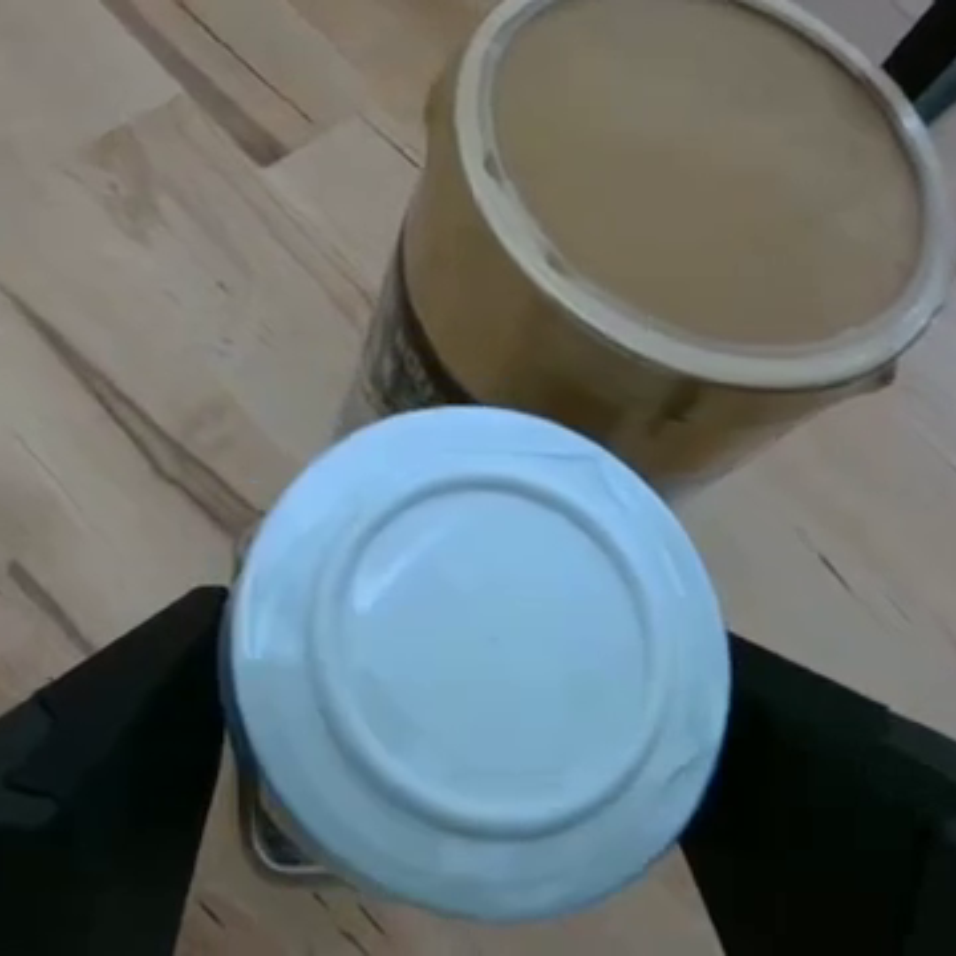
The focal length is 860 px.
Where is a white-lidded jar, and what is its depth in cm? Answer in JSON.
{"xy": [476, 659], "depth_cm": 7.2}
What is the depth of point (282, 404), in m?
0.198
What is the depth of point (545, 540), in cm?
7.6
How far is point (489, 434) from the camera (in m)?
0.079
